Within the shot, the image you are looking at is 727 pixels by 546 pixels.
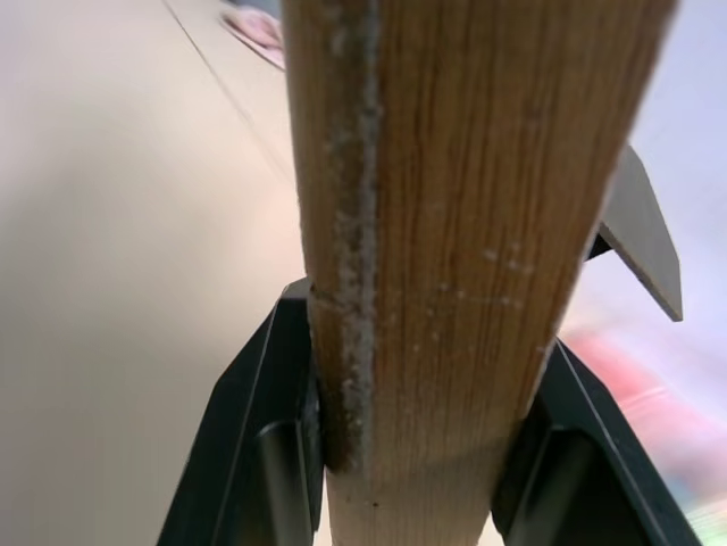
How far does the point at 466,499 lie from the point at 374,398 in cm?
2.7

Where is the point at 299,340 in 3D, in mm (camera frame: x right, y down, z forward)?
(-9, 10, 68)

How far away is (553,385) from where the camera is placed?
6.3 centimetres

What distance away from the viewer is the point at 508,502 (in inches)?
2.64

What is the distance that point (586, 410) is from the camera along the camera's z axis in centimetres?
6.0

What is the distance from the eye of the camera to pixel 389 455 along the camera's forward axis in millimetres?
62

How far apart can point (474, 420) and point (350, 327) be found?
0.072ft

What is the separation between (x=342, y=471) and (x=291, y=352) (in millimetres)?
19

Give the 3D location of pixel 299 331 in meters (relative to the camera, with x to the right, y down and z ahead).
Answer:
(-0.009, 0.009, 0.069)

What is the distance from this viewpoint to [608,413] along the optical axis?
0.197 feet

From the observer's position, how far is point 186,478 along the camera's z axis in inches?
2.13

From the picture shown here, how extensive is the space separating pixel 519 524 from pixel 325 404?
3.5cm

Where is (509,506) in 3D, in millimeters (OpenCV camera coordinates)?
(23, 35, 67)

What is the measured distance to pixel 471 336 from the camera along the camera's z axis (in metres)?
0.054

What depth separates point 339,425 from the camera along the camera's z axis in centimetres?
6.1

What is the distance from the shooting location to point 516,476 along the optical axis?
6.5cm

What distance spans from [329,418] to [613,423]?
0.038 metres
